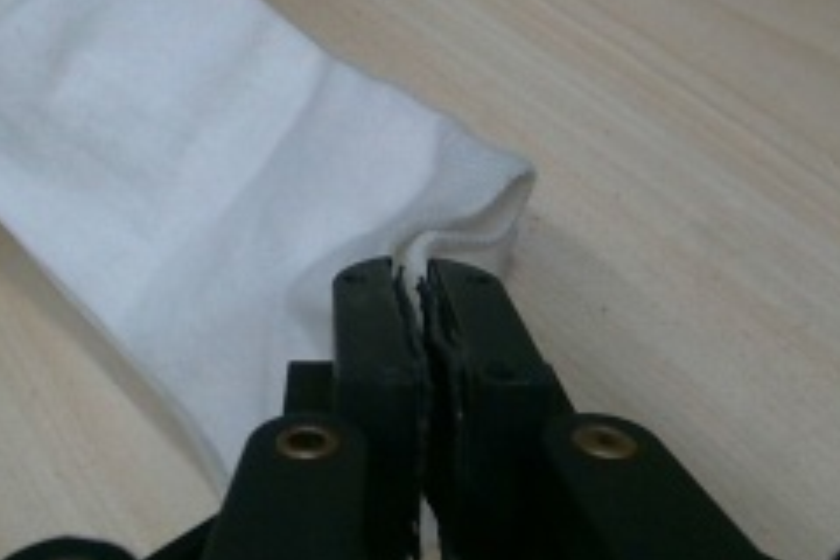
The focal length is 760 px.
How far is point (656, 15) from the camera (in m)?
0.202
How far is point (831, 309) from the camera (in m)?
0.167
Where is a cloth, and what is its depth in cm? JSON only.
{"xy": [201, 166], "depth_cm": 16.3}
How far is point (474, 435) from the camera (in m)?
0.075
